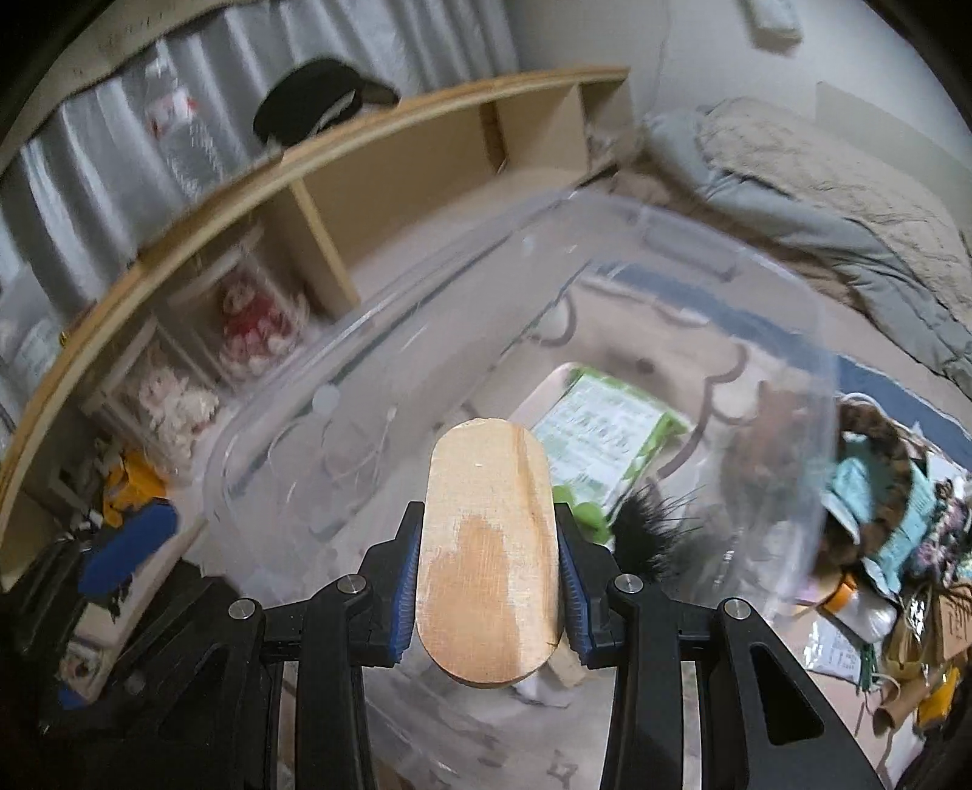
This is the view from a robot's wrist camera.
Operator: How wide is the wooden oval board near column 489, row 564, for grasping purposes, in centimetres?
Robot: 3.7 cm, roughly.
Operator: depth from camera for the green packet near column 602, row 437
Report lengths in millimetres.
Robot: Close to 307 mm.
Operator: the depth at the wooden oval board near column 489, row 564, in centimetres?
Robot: It's about 9.2 cm away.
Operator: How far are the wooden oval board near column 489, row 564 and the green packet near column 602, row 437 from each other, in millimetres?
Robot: I'd say 236 mm.
